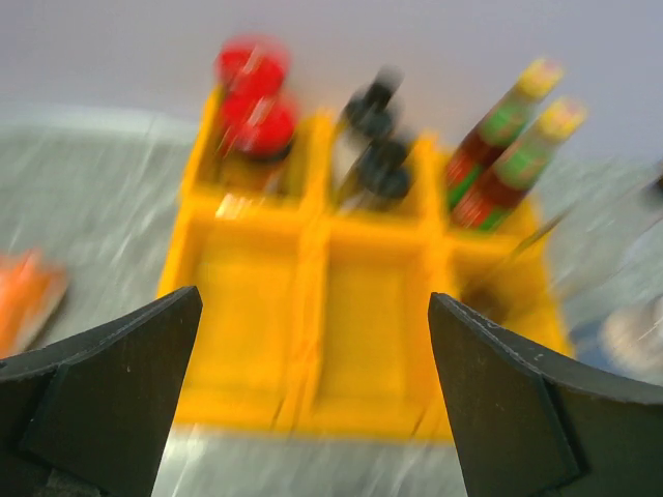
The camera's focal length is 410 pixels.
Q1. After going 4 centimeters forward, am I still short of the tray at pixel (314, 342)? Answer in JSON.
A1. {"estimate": true}

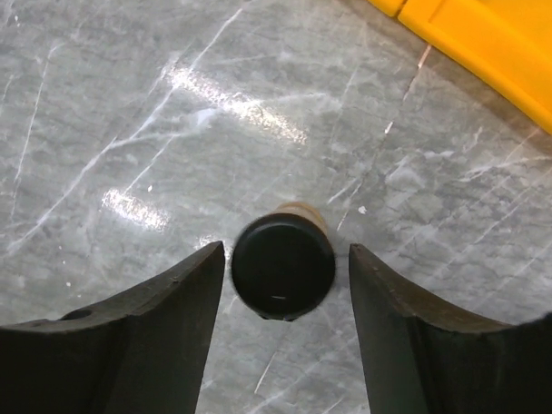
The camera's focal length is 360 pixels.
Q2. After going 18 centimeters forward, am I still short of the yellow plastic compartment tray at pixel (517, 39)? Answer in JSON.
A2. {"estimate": false}

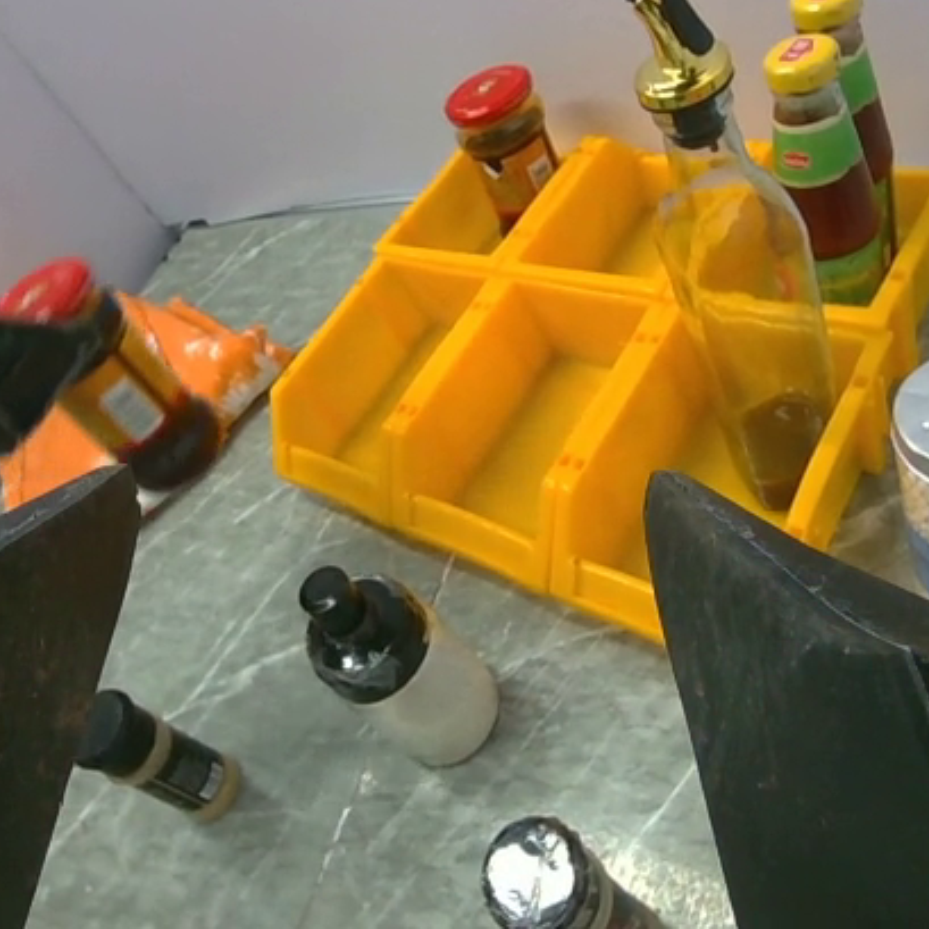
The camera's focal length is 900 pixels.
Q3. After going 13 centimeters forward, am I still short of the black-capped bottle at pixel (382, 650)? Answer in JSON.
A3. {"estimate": false}

